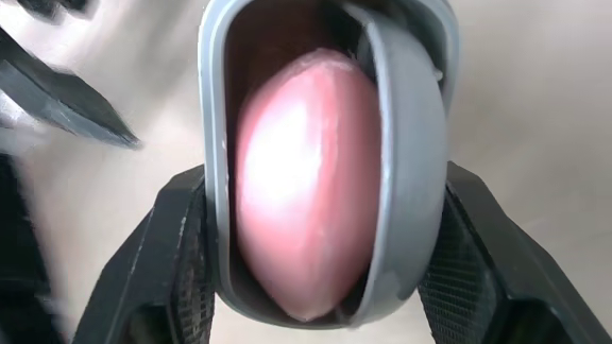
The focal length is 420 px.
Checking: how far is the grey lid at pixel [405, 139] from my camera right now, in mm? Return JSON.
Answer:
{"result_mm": 55}
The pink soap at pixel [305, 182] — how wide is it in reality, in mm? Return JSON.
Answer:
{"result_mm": 21}
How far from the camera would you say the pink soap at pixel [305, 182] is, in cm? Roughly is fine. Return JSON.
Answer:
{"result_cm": 6}
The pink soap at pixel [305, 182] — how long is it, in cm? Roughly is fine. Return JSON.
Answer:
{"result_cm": 4}
